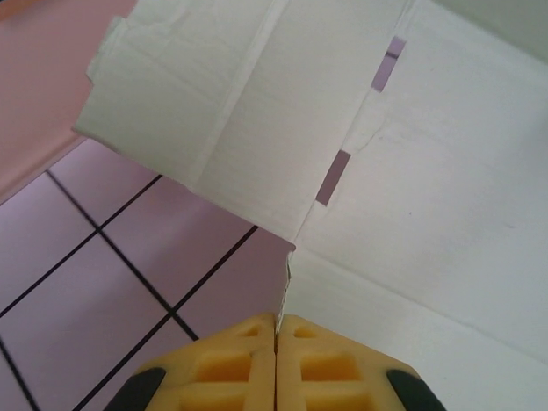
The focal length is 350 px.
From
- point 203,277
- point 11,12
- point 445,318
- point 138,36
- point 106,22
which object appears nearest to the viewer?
point 138,36

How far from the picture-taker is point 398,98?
0.123m

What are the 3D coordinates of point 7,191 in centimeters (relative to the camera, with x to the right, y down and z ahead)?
(-24.8, -1.3, 31.7)

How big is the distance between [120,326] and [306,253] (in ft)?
0.586

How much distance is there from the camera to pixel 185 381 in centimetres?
6.1

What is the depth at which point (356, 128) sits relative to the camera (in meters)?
0.122

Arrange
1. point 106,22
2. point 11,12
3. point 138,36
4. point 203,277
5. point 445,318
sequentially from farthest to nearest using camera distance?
point 106,22 > point 11,12 > point 203,277 > point 445,318 > point 138,36

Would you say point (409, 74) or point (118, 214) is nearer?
point (409, 74)

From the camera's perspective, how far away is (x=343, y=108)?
0.121 m

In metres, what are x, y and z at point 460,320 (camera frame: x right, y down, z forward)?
(0.069, 0.043, 0.129)

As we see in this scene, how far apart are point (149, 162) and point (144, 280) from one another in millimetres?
168

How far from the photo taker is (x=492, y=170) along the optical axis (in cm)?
12.8

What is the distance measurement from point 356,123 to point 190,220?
0.183 m

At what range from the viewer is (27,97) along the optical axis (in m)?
0.309

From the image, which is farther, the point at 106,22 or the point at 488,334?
the point at 106,22

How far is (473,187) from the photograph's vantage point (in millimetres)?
128

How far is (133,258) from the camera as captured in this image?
0.263m

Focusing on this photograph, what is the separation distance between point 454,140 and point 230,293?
0.560 feet

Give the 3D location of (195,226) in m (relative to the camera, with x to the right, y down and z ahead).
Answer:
(-0.061, 0.016, 0.269)

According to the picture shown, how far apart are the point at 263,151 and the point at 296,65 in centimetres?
3.1

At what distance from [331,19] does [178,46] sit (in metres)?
0.053

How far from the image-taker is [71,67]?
32.2cm

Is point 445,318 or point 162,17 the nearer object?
point 162,17
